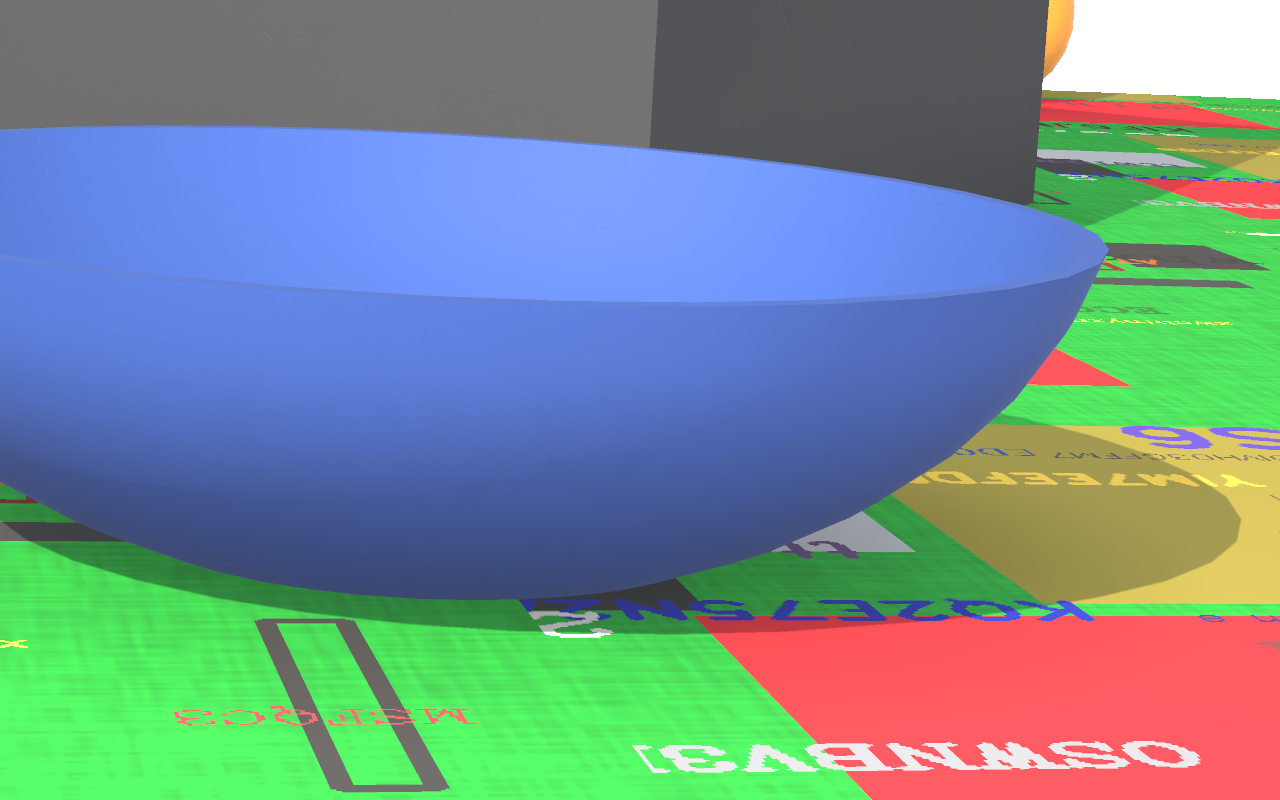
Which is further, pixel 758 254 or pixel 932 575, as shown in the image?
pixel 758 254

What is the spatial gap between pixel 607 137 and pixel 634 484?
245 millimetres

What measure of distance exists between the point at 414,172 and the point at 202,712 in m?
0.187

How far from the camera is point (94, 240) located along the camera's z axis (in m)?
0.511

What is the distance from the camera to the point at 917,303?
387mm

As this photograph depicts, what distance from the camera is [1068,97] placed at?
1.269m

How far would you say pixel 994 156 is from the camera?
860 mm

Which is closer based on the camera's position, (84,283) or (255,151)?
(84,283)

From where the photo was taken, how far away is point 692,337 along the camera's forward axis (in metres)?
0.372

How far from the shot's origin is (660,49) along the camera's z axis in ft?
2.036

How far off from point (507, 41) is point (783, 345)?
10.28 inches

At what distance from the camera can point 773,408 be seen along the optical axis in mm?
384

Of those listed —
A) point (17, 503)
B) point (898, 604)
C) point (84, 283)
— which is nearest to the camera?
point (84, 283)

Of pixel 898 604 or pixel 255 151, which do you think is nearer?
pixel 898 604

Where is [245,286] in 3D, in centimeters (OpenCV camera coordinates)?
(-4.3, -1.3, 36.5)

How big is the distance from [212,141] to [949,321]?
174 millimetres

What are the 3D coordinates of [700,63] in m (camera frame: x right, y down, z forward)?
(0.012, -0.065, 0.642)

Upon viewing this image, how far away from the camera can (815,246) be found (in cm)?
51.6

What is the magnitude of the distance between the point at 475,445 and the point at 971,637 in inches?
3.07

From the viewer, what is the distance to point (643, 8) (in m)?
0.618

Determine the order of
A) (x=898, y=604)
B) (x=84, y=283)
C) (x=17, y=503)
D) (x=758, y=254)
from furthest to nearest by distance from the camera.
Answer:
(x=758, y=254) > (x=17, y=503) > (x=898, y=604) > (x=84, y=283)

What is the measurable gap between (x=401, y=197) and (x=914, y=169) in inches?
10.88

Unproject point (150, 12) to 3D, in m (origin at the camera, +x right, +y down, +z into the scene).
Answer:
(-0.097, -0.077, 0.655)
